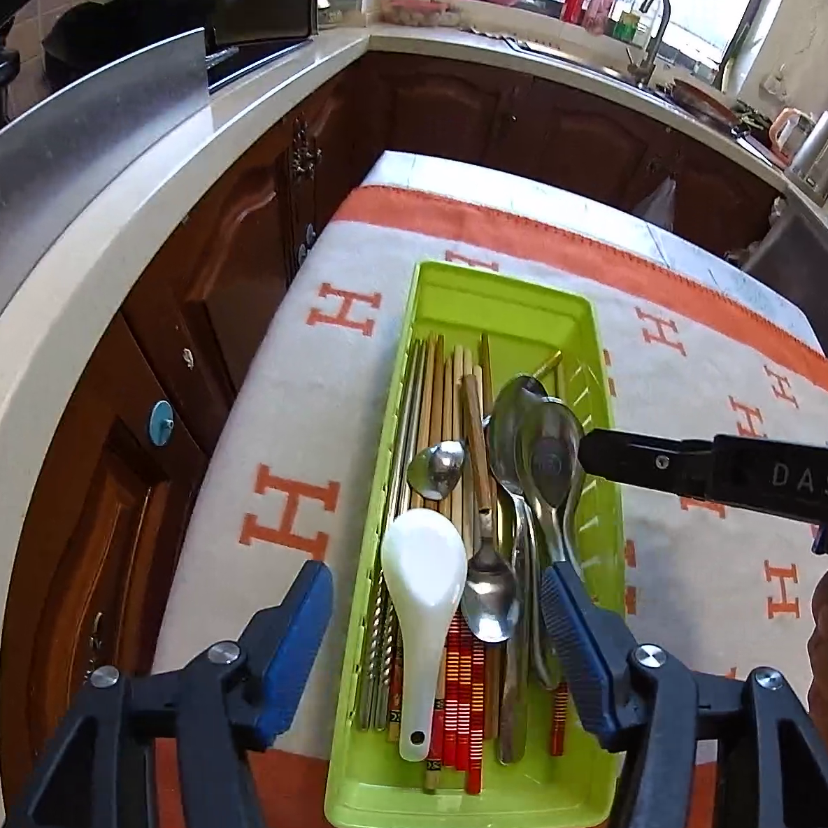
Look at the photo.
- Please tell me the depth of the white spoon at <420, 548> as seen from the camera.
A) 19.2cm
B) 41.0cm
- A
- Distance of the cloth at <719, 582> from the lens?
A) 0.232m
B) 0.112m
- A
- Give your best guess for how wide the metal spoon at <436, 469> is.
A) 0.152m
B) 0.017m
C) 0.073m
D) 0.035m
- D
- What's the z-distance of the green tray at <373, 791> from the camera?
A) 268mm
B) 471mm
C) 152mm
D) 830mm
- C
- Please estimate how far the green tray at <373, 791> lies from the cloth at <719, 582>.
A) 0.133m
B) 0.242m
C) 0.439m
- B
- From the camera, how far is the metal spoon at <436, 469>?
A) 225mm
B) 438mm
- A
